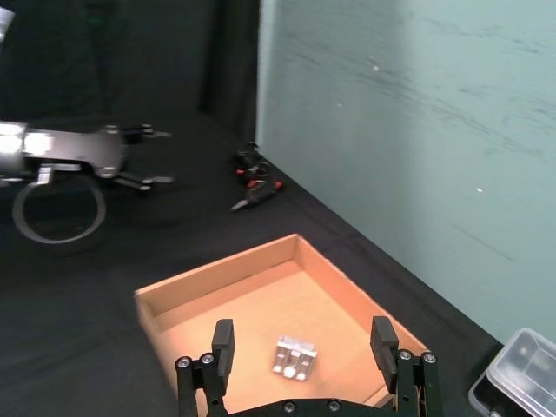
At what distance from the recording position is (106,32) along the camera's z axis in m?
0.769

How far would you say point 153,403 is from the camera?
28.0 centimetres

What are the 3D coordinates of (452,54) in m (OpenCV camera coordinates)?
(0.321, -0.285, 0.623)

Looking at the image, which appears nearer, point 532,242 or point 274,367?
point 274,367

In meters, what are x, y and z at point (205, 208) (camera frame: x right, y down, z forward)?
(-0.111, -0.002, 0.528)

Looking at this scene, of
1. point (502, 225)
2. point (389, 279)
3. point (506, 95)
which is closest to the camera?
point (389, 279)

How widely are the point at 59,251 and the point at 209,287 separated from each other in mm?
189

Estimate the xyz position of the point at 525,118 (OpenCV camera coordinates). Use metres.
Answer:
(0.403, -0.148, 0.551)

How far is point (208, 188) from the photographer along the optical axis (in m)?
0.575

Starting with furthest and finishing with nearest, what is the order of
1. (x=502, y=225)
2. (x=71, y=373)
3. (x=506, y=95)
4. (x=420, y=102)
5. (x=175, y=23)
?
(x=175, y=23), (x=420, y=102), (x=502, y=225), (x=506, y=95), (x=71, y=373)

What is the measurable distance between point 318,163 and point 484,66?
495mm

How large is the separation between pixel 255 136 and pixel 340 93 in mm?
399

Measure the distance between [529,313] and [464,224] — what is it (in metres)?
0.189

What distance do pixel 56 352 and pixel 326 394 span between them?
24.5 cm

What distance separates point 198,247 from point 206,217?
6.8 centimetres

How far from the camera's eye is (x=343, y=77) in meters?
0.854

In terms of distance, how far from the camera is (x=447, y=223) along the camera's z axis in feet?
2.311

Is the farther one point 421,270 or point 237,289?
point 421,270

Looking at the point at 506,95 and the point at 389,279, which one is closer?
the point at 389,279

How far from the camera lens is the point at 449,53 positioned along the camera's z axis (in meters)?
0.627

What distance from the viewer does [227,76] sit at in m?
1.002

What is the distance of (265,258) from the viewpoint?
419 millimetres

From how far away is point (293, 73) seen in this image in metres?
1.011
